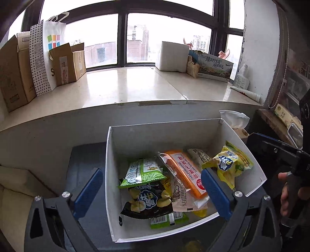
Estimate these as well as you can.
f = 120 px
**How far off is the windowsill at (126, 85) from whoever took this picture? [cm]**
39.4 centimetres

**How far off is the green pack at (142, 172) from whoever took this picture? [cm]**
22.0 centimetres

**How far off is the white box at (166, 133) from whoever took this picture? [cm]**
27.6 centimetres

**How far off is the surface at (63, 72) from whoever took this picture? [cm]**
40.6 centimetres

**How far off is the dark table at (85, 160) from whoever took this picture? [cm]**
30.0 centimetres

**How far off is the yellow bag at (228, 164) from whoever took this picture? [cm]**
20.1 centimetres

